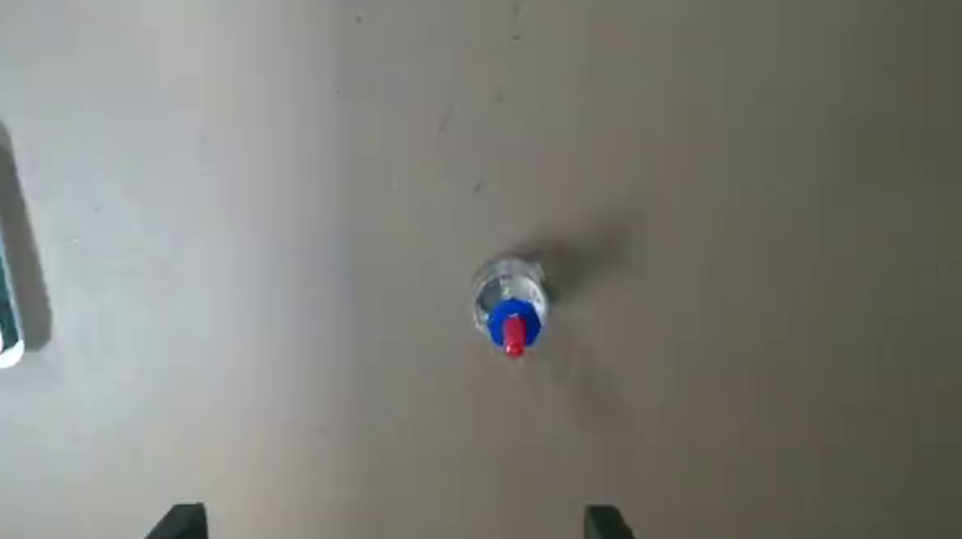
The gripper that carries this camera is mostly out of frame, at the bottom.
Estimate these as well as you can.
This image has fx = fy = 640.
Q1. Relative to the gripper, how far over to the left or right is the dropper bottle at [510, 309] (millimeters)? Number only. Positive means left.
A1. -58

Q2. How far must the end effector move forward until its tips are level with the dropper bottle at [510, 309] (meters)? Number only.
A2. 0.278

